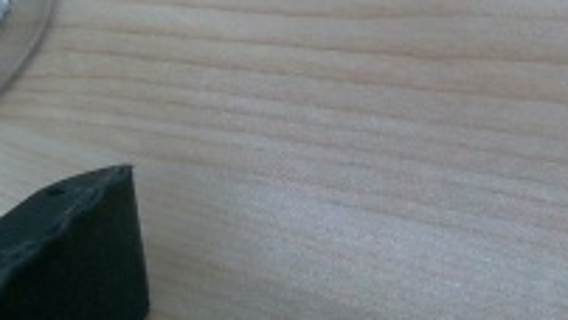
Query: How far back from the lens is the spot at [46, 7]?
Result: ~5 inches.
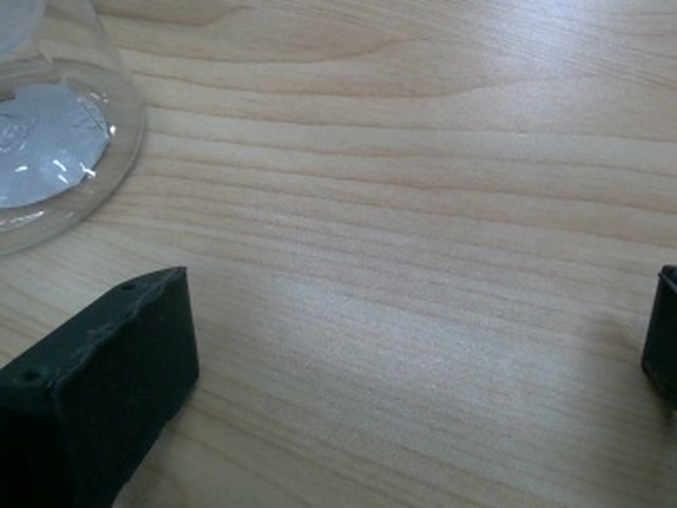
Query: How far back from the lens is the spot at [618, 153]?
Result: ~4 inches.
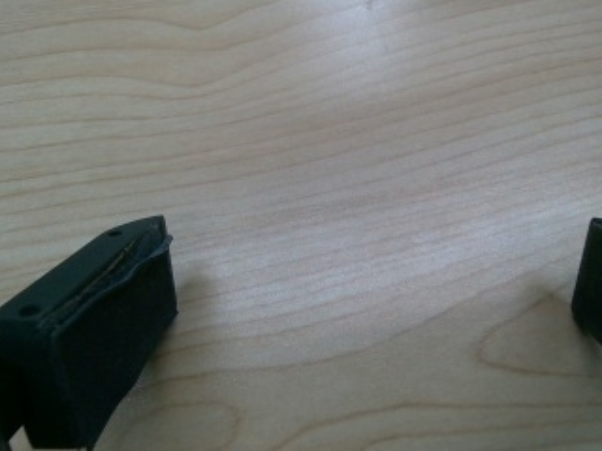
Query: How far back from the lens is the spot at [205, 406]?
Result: ~4 inches.
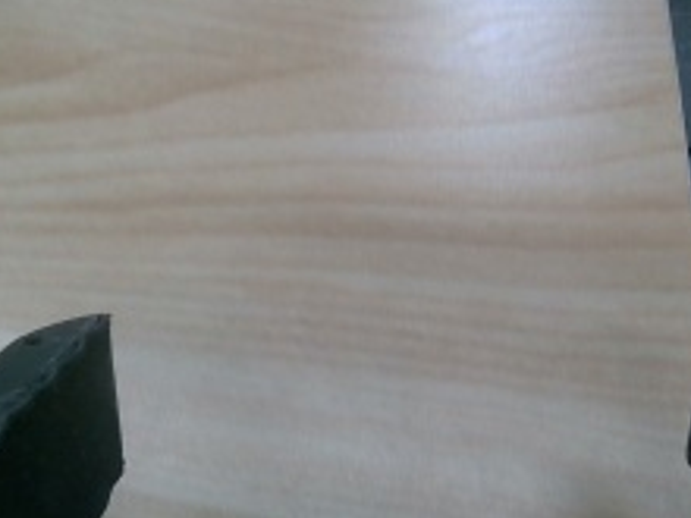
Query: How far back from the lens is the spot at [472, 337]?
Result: ~5 inches.
